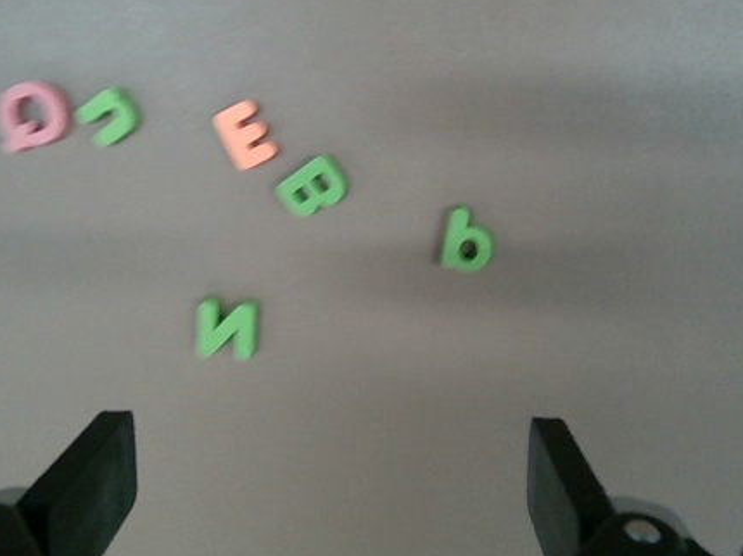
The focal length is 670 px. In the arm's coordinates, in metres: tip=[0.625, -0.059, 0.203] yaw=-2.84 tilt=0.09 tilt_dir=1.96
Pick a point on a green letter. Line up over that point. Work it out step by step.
Green letter: at (313, 187)
Where the gripper would land: (353, 246)
Offset right in the image ≈ -0.019 m
Offset up in the image ≈ 0.034 m
Image right, in the arm's axes = (cos(yaw), sin(yaw)) = (cos(-2.84), sin(-2.84)) = (-0.955, -0.297)
Image up, in the arm's axes = (-sin(yaw), cos(yaw)) = (0.297, -0.955)
Move = offset right * image right + offset up * image up = -0.019 * (-0.955, -0.297) + 0.034 * (0.297, -0.955) = (0.028, -0.027) m
New position = tip + move = (0.625, -0.059) + (0.028, -0.027) = (0.653, -0.086) m
Length of the move = sqrt(0.028^2 + (-0.027)^2) = 0.039 m
Lined up before the move (within 0.02 m)? 0.039 >= 0.02, so no
